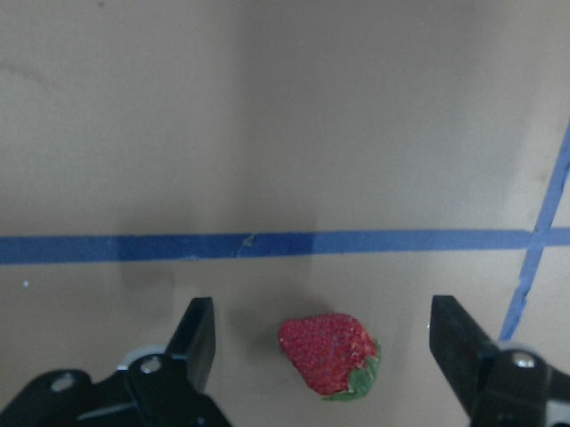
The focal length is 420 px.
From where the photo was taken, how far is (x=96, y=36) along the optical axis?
0.117 metres

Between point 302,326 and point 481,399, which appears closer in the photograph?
point 481,399

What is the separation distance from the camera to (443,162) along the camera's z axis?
166 millimetres

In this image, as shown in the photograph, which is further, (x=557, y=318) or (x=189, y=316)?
(x=557, y=318)

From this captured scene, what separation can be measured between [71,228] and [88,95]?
0.042 meters

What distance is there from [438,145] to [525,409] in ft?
0.346

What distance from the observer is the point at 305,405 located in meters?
0.187

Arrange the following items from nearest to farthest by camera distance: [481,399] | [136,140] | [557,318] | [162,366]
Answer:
[481,399], [162,366], [136,140], [557,318]

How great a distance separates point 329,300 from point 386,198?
48 mm

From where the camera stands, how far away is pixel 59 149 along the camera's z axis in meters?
0.124

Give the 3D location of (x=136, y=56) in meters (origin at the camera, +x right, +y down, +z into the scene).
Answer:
(-0.045, -0.046, 0.122)

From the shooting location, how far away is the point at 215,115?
0.134 m

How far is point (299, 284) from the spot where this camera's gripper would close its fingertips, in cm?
1.4

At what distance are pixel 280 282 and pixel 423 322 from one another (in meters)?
0.076

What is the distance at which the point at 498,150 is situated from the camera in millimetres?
172

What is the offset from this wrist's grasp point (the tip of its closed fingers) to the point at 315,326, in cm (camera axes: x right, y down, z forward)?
(-0.2, 0.6, 0.3)

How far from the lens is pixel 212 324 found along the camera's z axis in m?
0.146

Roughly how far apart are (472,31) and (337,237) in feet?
0.296

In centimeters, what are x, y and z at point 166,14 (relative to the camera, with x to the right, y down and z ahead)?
(-3.6, -5.7, 12.0)

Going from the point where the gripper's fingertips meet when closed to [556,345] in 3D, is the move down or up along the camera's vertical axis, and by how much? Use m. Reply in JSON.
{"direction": "down", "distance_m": 0.035}

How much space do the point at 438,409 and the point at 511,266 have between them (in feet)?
0.278

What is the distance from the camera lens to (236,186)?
0.471 ft

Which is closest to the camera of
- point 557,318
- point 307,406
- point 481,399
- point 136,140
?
point 481,399

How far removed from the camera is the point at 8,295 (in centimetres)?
13.4

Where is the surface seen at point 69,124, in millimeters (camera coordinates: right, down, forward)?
(-65, -26, 122)

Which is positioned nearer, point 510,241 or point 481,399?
point 481,399

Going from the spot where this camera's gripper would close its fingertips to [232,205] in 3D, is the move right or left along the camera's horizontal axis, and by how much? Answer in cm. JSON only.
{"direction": "left", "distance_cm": 3.2}
